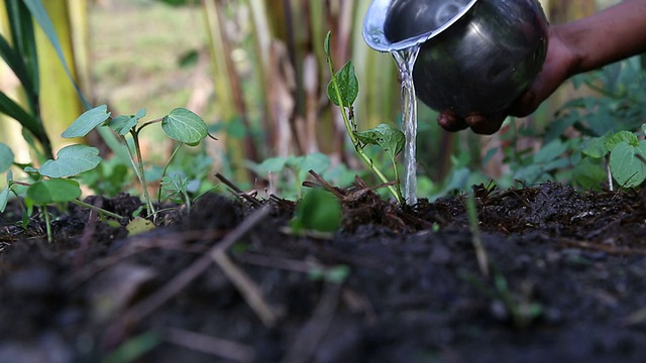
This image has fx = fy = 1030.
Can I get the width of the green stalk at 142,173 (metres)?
0.004 m
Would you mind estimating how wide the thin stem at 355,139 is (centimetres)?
0.5 cm
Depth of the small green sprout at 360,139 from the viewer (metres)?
0.933 m
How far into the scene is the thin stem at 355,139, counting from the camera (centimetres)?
93.2 cm
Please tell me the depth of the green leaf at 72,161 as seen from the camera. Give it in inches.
34.9 in
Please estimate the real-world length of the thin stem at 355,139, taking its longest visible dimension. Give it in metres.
0.148 m
